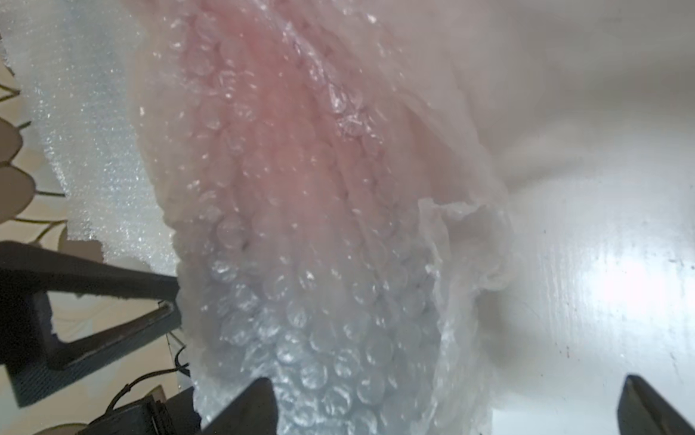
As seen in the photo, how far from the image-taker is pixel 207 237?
0.146 m

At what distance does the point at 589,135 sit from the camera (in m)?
0.117

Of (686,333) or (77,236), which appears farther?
(77,236)

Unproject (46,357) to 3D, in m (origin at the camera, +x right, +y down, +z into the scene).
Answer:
(-0.135, 0.058, 0.231)

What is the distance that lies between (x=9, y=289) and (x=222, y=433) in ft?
0.587

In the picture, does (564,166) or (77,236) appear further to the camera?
(77,236)

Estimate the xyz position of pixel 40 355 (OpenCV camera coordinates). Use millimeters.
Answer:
(-137, 57, 229)

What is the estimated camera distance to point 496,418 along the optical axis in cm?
18.9

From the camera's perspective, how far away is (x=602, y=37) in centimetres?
10.4

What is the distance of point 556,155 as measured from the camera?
128 mm

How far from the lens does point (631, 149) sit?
0.108m

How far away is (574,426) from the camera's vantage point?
0.154 m

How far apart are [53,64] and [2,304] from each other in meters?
0.452

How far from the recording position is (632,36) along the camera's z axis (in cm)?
9.8

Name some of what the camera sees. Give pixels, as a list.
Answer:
- wrap [342,381]

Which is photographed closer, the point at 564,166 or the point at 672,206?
the point at 672,206

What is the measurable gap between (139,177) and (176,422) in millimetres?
261
